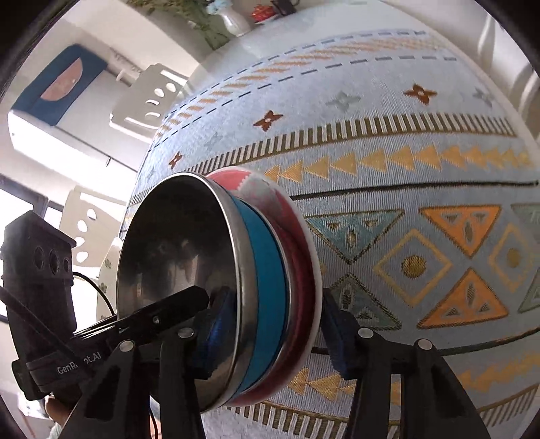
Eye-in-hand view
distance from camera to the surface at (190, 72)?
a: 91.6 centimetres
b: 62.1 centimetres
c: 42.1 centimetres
b
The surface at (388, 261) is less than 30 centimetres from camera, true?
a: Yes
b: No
a
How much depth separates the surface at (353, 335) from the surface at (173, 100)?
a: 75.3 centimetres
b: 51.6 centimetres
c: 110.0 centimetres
b
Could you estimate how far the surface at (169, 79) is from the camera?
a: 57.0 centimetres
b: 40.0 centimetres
a
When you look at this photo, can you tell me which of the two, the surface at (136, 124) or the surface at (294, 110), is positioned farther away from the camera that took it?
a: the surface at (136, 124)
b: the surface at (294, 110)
a
